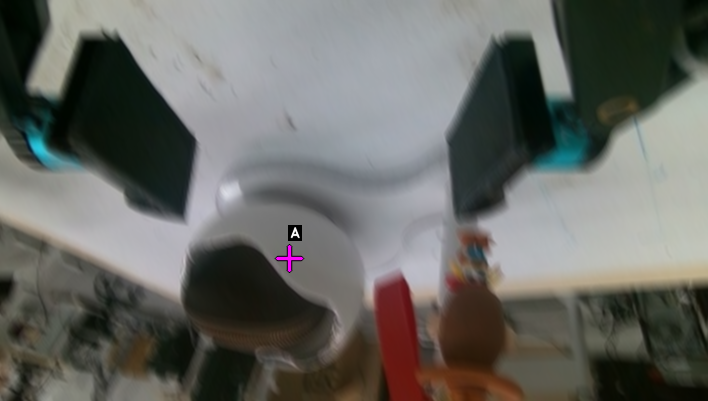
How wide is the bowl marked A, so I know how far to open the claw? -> Roughly 12.6 centimetres.
